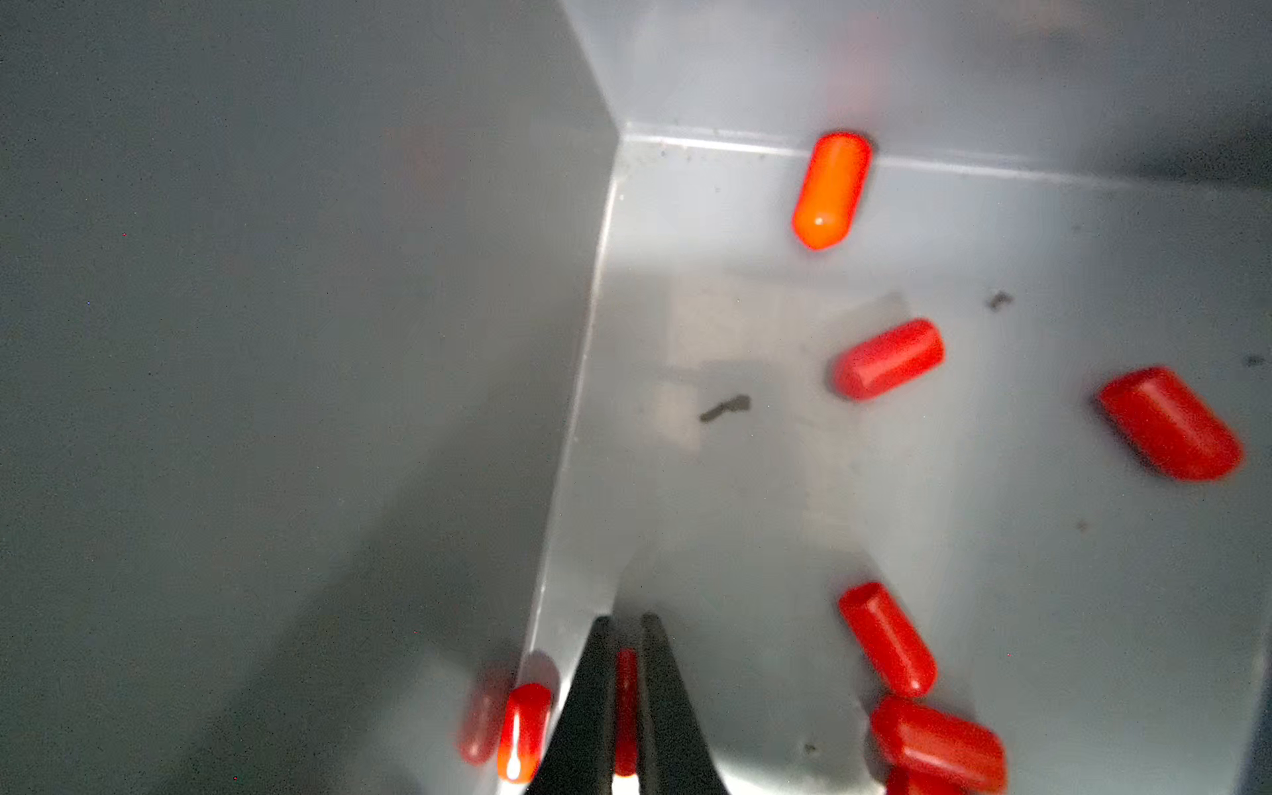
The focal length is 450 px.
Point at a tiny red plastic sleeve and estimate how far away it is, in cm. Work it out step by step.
Location: (894, 647)
Opposite edges: (866, 656), (912, 625)
Size in pixels = sqrt((912 - 866)**2 + (656 - 625)**2) = 55 px
Actual size ~ 1.1 cm
Depth = focal length * actual size / size in pixels = 450 * 1.1 / 55 = 9.0 cm
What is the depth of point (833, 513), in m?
0.099
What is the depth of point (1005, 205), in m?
0.094
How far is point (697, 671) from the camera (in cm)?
10.1
